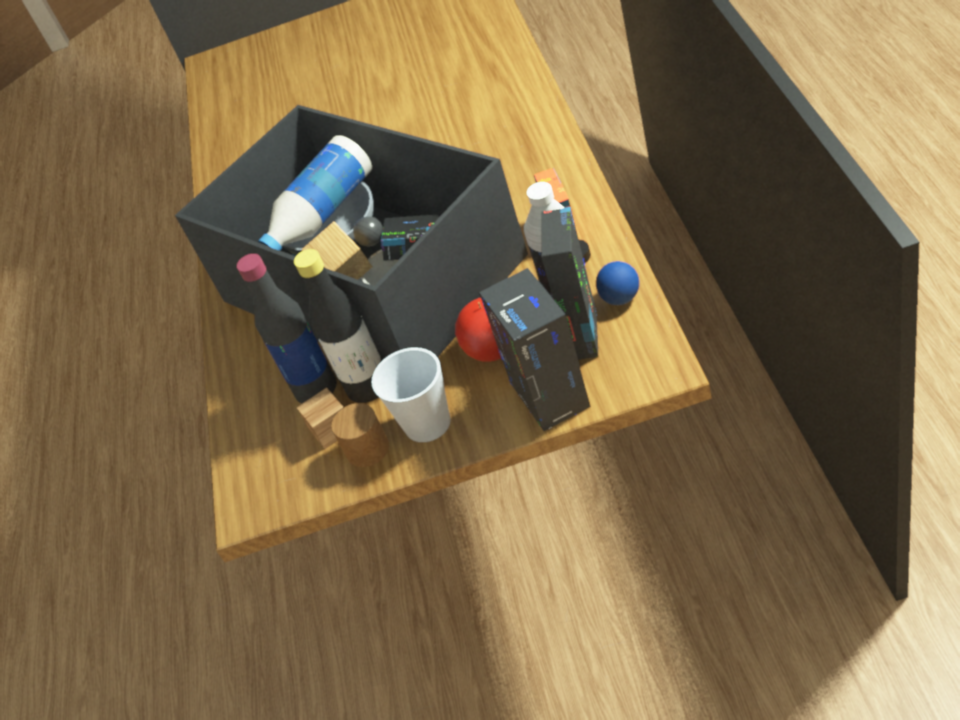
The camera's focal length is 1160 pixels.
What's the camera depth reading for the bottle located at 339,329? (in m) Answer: Close to 1.41 metres.
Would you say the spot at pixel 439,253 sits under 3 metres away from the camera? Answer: yes
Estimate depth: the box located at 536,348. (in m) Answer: About 1.31 metres from the camera.
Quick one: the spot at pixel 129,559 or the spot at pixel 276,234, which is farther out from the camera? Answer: The more distant is the spot at pixel 129,559.
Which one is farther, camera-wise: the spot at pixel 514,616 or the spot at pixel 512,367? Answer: The spot at pixel 514,616 is further.
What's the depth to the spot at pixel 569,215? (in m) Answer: Close to 1.37 metres.
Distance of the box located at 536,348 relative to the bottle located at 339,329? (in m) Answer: That's roughly 0.26 metres.
